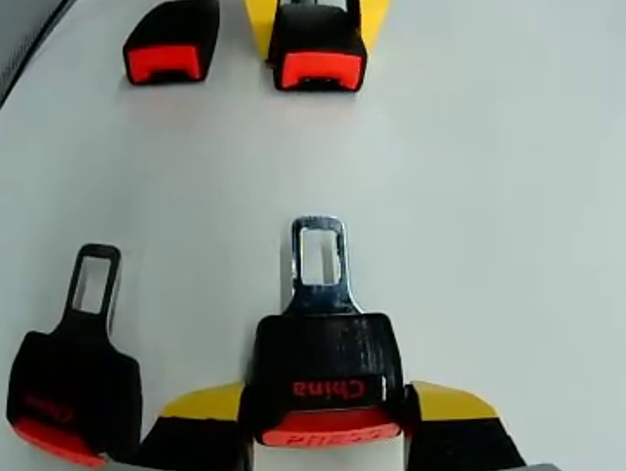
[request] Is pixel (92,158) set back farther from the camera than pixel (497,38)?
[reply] no
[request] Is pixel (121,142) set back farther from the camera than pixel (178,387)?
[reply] yes
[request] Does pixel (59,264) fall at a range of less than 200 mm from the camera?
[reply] yes
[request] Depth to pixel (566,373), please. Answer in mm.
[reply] 143 mm
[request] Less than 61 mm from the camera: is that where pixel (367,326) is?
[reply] no
